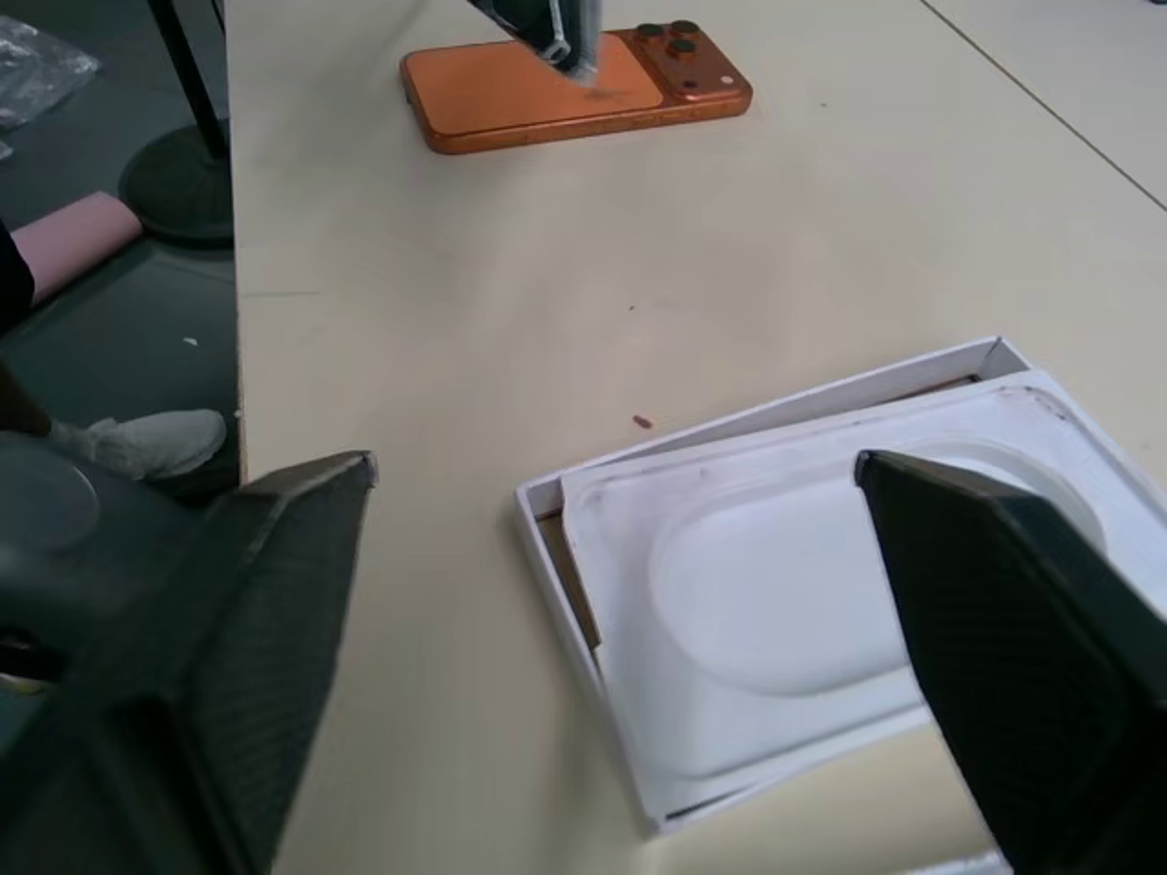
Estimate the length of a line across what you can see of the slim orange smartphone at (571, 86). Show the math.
Physical span ≈ 15.7 cm
Opposite edges: (412, 105), (733, 67)
Apparent span = √((733 - 412)² + (105 - 67)²) = 323 px
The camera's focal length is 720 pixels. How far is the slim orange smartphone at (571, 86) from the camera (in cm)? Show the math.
Depth = focal length × physical span / apparent span = 720 × 15.7 / 323 = 35.0 cm
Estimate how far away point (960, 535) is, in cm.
7.6
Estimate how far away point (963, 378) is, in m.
0.258
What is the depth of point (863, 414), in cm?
23.1
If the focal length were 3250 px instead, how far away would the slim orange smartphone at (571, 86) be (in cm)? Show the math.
Depth = focal length × physical span / apparent span = 3250 × 15.7 / 323 = 158.0 cm
